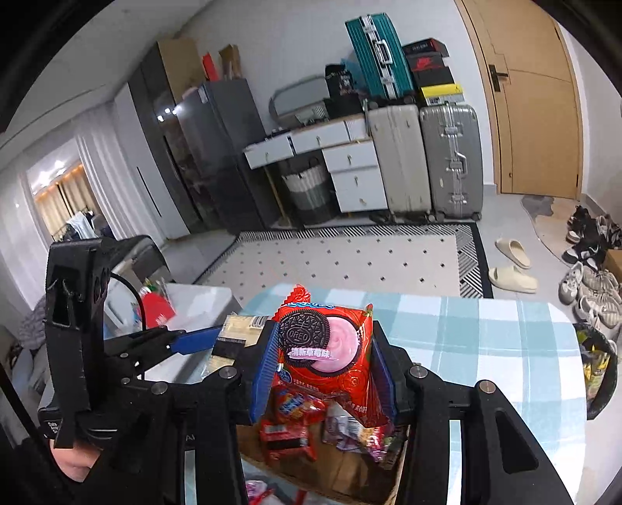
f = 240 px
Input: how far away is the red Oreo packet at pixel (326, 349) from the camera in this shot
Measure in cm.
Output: 10.3 centimetres
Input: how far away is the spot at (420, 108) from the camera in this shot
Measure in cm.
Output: 118.8 centimetres
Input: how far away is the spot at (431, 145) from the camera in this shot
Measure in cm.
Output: 126.2 centimetres
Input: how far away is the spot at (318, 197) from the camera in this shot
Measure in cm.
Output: 194.1 centimetres
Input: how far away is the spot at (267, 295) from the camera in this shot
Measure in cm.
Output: 62.0 centimetres
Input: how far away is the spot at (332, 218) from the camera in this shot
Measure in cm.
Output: 210.1 centimetres
